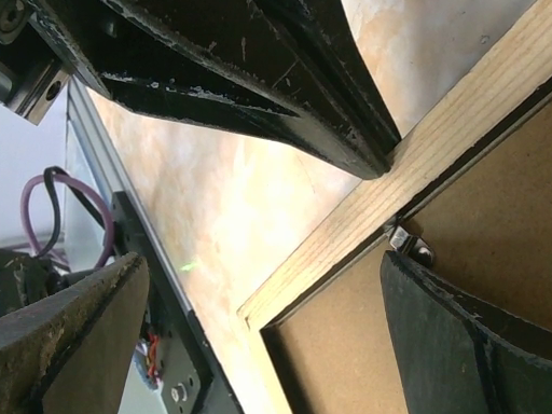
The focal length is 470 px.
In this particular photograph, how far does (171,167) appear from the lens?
326mm

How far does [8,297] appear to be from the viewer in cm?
30.0

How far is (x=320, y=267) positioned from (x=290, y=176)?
0.06m

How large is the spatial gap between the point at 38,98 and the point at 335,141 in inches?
2.99

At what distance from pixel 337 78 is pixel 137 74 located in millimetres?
47

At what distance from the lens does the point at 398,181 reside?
0.436 ft

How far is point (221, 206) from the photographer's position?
0.889 ft

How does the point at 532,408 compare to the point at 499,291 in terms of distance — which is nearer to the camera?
the point at 532,408

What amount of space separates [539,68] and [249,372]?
225 mm

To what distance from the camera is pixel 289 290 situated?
0.614ft

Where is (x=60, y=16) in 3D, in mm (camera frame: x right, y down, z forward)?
(-37, -33, 80)

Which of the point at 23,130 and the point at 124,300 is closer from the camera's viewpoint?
the point at 124,300

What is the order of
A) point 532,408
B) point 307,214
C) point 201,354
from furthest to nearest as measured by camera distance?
1. point 201,354
2. point 307,214
3. point 532,408

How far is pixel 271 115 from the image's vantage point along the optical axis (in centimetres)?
12.5

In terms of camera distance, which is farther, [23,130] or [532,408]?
[23,130]

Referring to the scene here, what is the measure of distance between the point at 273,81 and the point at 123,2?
3.6cm

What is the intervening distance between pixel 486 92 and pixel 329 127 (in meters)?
0.04

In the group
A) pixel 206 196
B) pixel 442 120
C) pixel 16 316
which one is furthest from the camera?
pixel 206 196

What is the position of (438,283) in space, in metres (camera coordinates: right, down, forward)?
(0.040, 0.019, 0.114)

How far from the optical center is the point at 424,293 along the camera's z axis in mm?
111

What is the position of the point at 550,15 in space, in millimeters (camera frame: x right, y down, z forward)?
(56, -39, 94)

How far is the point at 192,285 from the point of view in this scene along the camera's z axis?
0.33 metres

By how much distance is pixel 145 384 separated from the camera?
42.4cm
